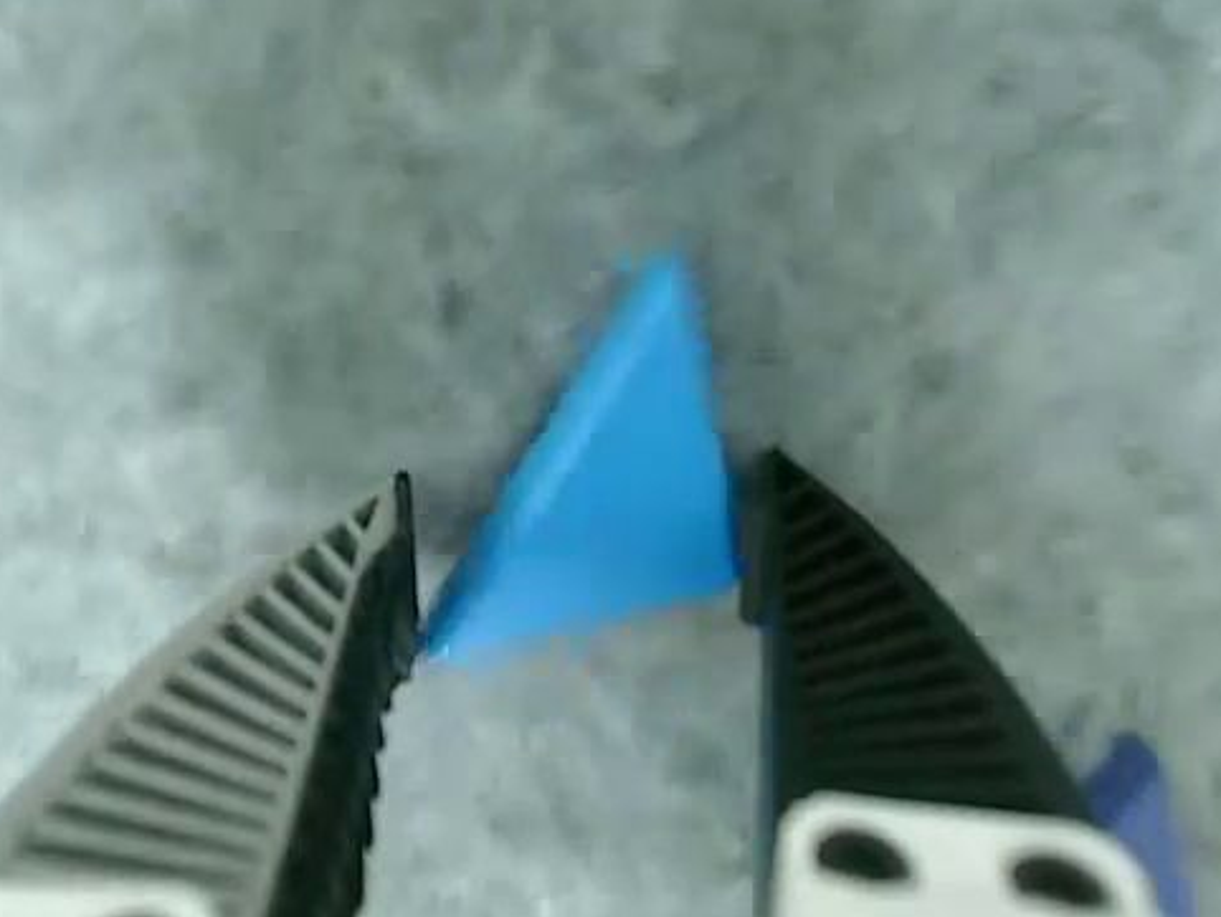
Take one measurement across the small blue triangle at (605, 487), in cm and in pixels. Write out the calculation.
Actual size ≈ 2.5 cm
Endpoints: (534, 442), (735, 571)
Size in the image = √((735 - 534)² + (571 - 442)²) = 239 px
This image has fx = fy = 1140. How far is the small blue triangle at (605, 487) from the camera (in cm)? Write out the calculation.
Depth = focal length · actual size / size in the image = 1140 · 2.5 / 239 = 11.9 cm
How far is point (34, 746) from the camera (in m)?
0.124
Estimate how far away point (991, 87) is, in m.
0.102
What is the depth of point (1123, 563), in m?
0.120
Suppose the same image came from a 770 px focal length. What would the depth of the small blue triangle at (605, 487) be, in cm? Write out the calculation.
Depth = focal length · actual size / size in the image = 770 · 2.5 / 239 = 8.1 cm
